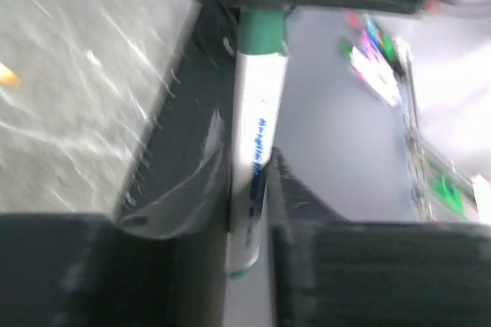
**In this photo, is the yellow-capped pen at (x=5, y=78) on the right or the left side of the gripper?**
Left.

**Toward which side of the frame must the slim white plastic marker pen at (x=261, y=53) be moved to get to the yellow-capped pen at (x=5, y=78)? Say left or right.**
Left.

**hey, quick one: if someone slid the slim white plastic marker pen at (x=261, y=53) over to the yellow-capped pen at (x=5, y=78), would it be getting closer to the camera or farther from it?**
Farther.

